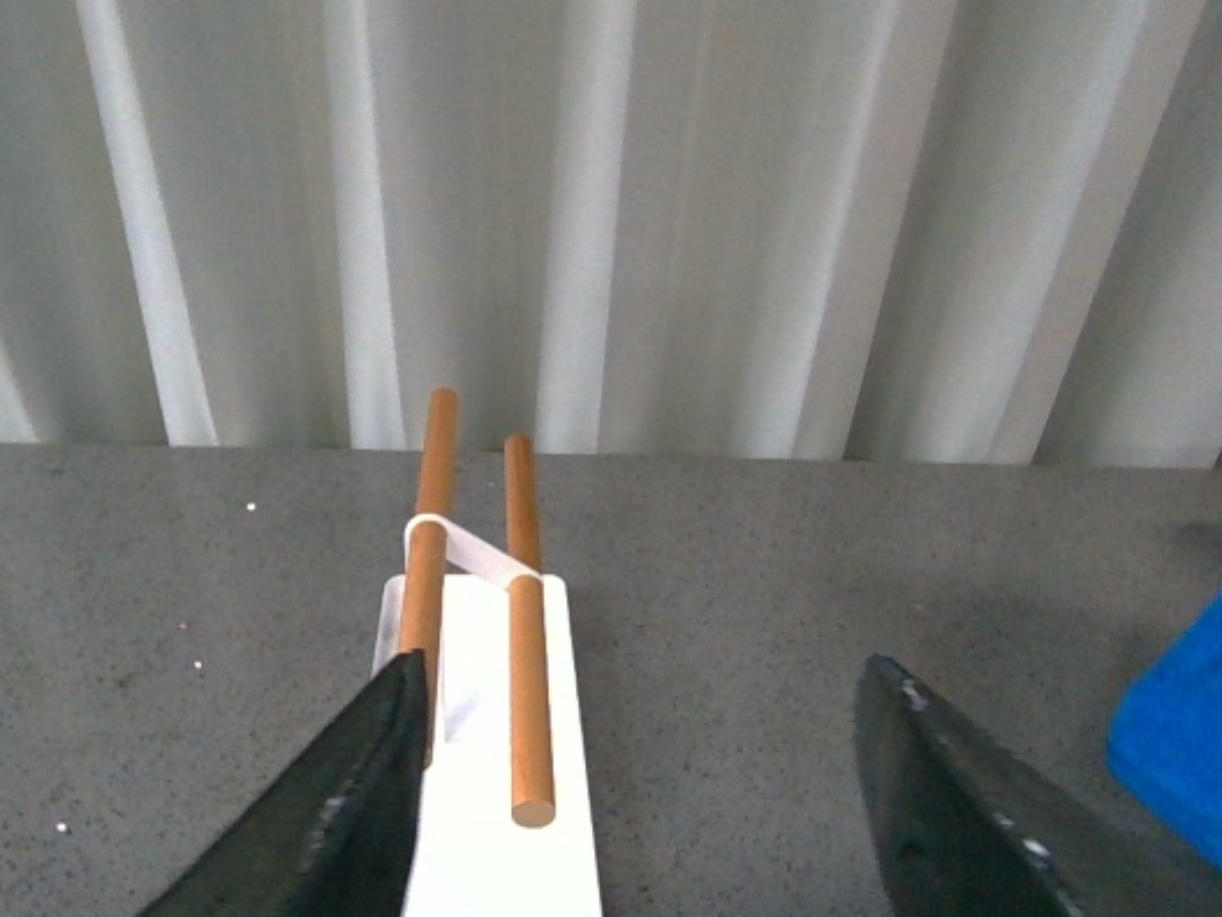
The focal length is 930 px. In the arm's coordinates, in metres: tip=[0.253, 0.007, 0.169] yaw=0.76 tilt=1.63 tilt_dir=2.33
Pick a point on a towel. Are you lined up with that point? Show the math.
Towel: pixel (1200, 735)
Spot straight below the gripper: below the image
Error right in the image ≈ 0.270 m
Error up in the image ≈ 0.216 m
Image right, in the arm's axes = (cos(yaw), sin(yaw)) = (cos(0.76), sin(0.76)) = (0.725, 0.689)
Image up, in the arm's axes = (-sin(yaw), cos(yaw)) = (-0.689, 0.725)
Move = error right × image right + error up × image up = 0.270 × (0.725, 0.689) + 0.216 × (-0.689, 0.725) = (0.047, 0.343) m
New position = tip + move = (0.253, 0.007) + (0.047, 0.343) = (0.300, 0.350) m
Distance to move = √(0.047² + 0.343²) = 0.346 m
Lined up (within 0.02 m)? 0.346 ≥ 0.02, so no
